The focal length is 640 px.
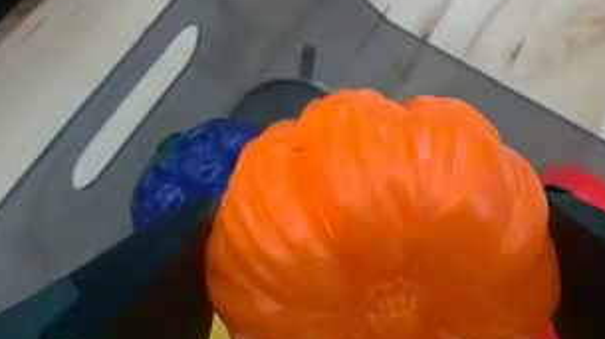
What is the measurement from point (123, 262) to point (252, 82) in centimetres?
16.1

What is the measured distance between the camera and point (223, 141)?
19.2 centimetres

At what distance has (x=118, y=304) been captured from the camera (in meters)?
0.070

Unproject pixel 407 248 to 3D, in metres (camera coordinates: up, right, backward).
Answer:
(-0.010, 0.013, -0.080)

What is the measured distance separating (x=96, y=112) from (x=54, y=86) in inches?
3.69

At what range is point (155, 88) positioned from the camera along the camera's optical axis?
18.5cm

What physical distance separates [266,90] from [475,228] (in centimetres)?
17.8

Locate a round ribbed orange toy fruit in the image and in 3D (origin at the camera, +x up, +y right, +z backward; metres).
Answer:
(381, 256), at (-0.011, 0.010, -0.080)

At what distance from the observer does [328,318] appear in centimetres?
8.3

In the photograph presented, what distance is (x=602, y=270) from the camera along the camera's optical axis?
84 mm

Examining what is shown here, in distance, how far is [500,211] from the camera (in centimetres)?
8.2

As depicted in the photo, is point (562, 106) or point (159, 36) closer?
point (159, 36)

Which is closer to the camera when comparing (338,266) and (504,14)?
(338,266)

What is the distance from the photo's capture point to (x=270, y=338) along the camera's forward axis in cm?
8.5

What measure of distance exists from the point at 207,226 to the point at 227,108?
5.40 inches

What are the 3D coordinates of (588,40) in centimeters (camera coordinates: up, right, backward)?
(5.6, 12.5, -27.4)

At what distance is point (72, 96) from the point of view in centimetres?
24.7

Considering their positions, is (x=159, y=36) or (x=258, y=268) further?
(x=159, y=36)
